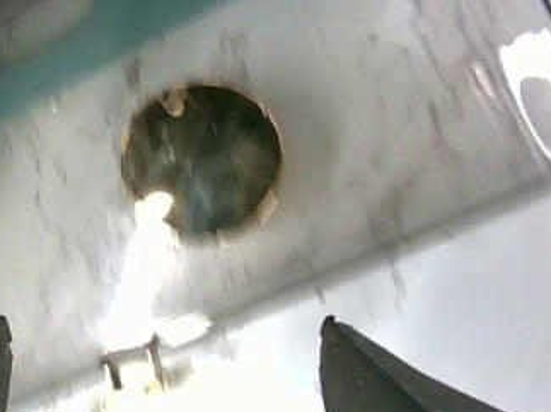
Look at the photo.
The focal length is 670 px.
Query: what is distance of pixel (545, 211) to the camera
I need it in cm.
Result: 26.4 centimeters
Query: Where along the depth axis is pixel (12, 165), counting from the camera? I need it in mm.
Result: 285 millimeters
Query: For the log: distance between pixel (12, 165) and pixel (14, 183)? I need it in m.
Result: 0.008 meters
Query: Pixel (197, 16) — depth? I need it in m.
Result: 0.279 meters
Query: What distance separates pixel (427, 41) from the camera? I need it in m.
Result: 0.271 meters
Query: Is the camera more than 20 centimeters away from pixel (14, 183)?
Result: yes
